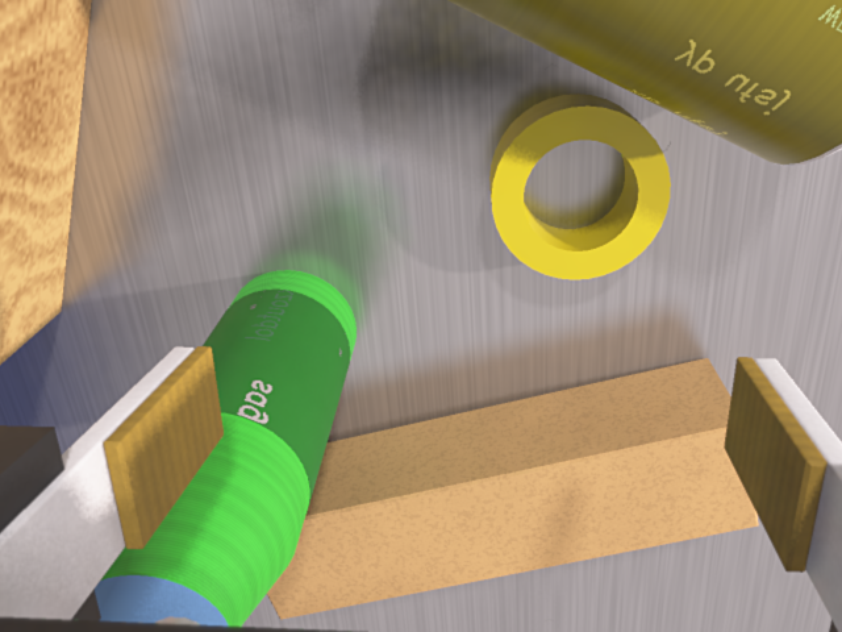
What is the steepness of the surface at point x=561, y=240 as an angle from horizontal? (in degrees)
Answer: 90 deg
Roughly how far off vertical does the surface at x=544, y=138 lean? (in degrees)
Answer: 90 deg
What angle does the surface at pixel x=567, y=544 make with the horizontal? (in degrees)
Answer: 0 deg
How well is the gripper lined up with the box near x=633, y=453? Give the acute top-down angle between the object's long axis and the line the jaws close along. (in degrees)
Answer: 14 deg
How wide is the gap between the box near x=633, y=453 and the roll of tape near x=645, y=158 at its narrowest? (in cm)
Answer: 4.7 cm
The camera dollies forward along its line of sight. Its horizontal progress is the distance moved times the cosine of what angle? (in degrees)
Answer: 63 deg
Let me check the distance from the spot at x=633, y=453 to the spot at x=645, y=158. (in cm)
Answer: 8.5 cm
